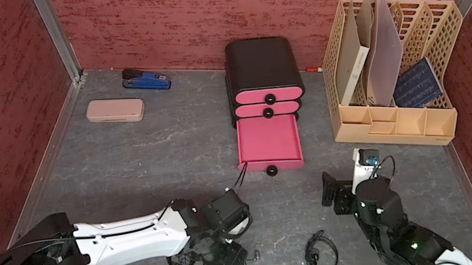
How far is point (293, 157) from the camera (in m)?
1.007
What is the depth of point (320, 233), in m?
0.884
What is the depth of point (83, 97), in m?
1.171
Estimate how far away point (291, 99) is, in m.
0.987
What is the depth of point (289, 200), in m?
0.944
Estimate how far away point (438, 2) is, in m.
1.055
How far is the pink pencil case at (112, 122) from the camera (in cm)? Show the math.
Opposite edges: (88, 122), (137, 122)
Actual size ≈ 14.8 cm
Apparent size = 137 - 88 = 49 px
Focal length ≈ 360 px
Distance from the camera = focal length * actual size / apparent size = 360 * 14.8 / 49 = 108.7 cm
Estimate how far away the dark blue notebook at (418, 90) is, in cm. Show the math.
Opposite edges: (400, 108), (435, 73)
Actual size ≈ 13.2 cm
Apparent size = sqrt((435 - 400)^2 + (108 - 73)^2) = 49 px
Distance from the camera = focal length * actual size / apparent size = 360 * 13.2 / 49 = 97.0 cm
